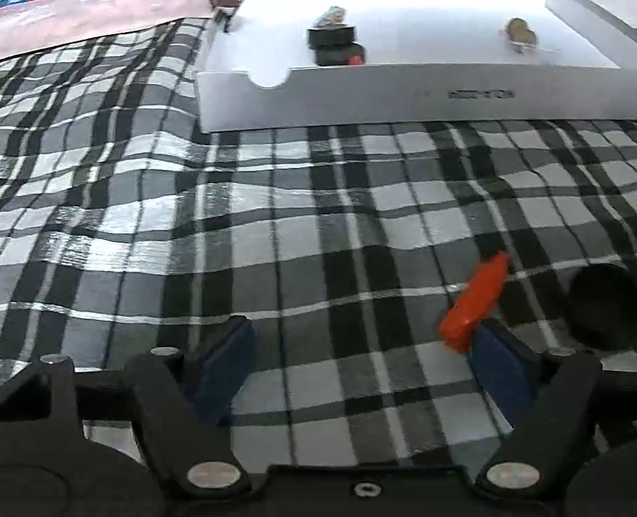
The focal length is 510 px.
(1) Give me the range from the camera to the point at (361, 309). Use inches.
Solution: 6.9 inches
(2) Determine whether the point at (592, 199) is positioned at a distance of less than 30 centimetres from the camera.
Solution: yes
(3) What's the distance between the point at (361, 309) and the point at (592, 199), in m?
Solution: 0.123 metres
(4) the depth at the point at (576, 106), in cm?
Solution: 24.9 centimetres
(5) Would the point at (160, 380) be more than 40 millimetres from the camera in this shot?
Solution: yes
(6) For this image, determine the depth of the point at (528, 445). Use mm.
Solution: 66 millimetres
